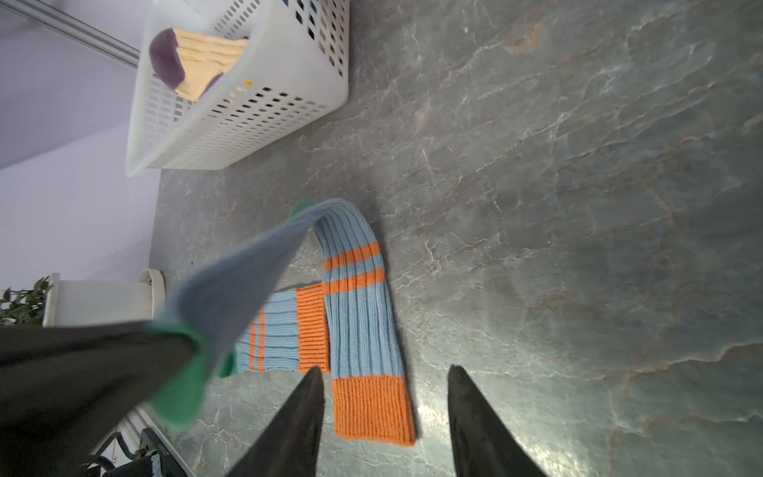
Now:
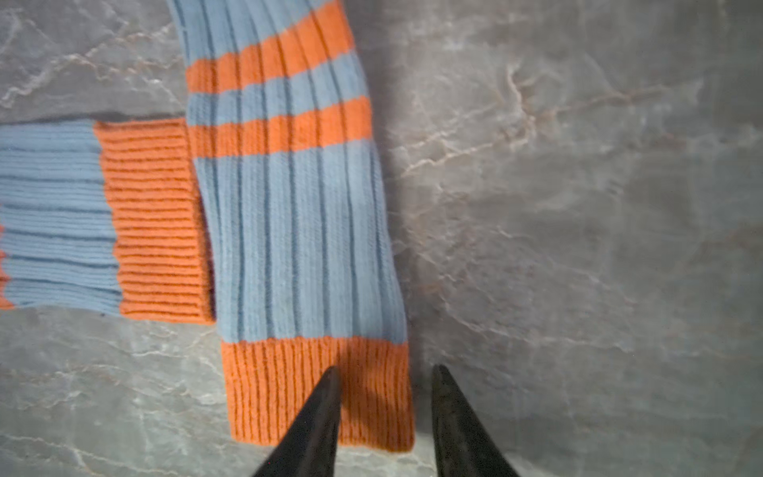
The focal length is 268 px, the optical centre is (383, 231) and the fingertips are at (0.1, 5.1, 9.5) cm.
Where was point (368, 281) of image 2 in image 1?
[384, 343]
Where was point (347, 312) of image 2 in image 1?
[378, 361]
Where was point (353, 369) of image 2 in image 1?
[382, 394]
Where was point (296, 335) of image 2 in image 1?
[360, 374]
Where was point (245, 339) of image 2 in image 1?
[340, 376]
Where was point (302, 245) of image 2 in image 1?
[360, 329]
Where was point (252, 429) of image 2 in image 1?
[343, 428]
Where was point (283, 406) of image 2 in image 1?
[355, 415]
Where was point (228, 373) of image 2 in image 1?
[334, 395]
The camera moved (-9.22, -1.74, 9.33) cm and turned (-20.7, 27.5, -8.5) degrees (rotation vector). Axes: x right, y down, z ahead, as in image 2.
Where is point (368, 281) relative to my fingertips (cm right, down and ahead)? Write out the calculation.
Match in image 1: (384, 343)
Lens distortion: small
Corrected for the turn = (384, 343) rotated by (20.7, -27.5, 8.5) degrees = (239, 235)
Shift in x = 239 - 368 = -129 px
Pixels from centre = 239 - 383 = -144 px
Depth = (focal length * move right - pixels from centre * move ahead) / shift = (268 * (-9.22) - (-144) * 9.33) / (-129) = (-2470.96 - (-1343.52)) / (-129) = -1127.44 / (-129) = 8.7 cm
Right of the camera = (x - centre x) * depth / focal length = (368 - 383) * 8.7 / 268 = -0.5 cm
Down from the camera = (y - centre y) * depth / focal length = (281 - 231) * 8.7 / 268 = 1.6 cm
Offset = (right, down, depth) - fingertips = (-0.5, 1.6, 8.7) - (0.1, 5.1, 9.5) = (-0.6, -3.5, -0.8) cm
Would closing now pinch that exact spot? no
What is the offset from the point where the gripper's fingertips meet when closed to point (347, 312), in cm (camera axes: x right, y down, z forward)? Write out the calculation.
Match in image 1: (378, 361)
Lens distortion: small
Corrected for the turn = (378, 361) rotated by (20.7, -27.5, 8.5) degrees = (230, 252)
Shift in x = 230 - 347 = -117 px
Pixels from centre = 230 - 383 = -153 px
Depth = (focal length * move right - pixels from centre * move ahead) / shift = (268 * (-9.22) - (-153) * 9.33) / (-117) = (-2470.96 - (-1427.49)) / (-117) = -1043.47 / (-117) = 8.9 cm
Right of the camera ~ -1.2 cm
Down from the camera ~ 2.5 cm
Offset = (right, down, depth) - fingertips = (-1.2, 2.5, 8.9) - (0.1, 5.1, 9.5) = (-1.3, -2.6, -0.6) cm
Would closing now pinch that exact spot? no
